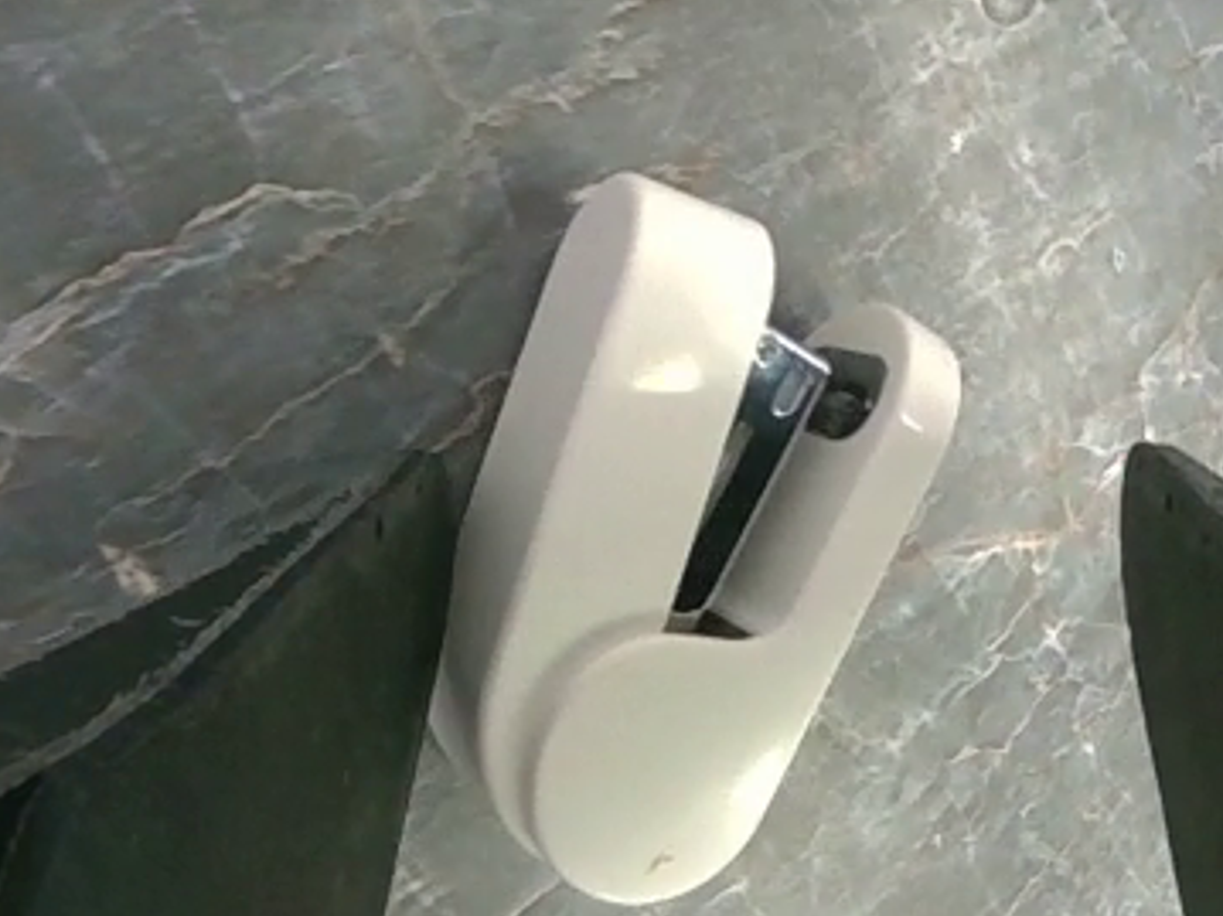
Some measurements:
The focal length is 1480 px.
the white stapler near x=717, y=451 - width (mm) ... 41
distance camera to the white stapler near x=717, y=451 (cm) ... 13.7
